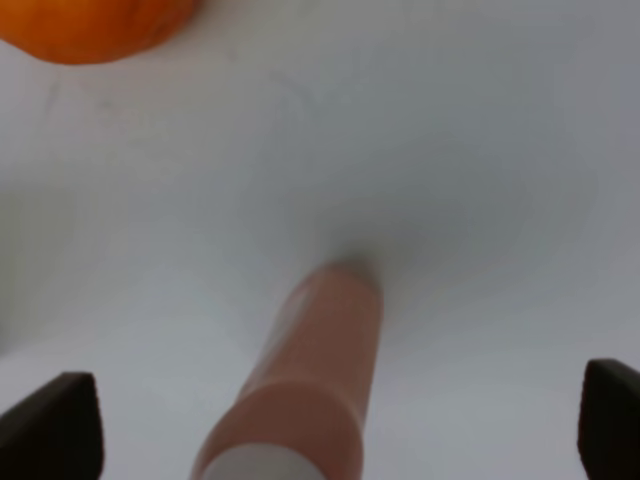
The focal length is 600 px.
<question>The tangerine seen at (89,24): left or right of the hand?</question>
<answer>left</answer>
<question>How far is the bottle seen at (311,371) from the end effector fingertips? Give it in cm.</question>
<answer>3.0</answer>
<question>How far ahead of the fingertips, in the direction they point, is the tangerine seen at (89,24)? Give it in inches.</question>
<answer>2.5</answer>
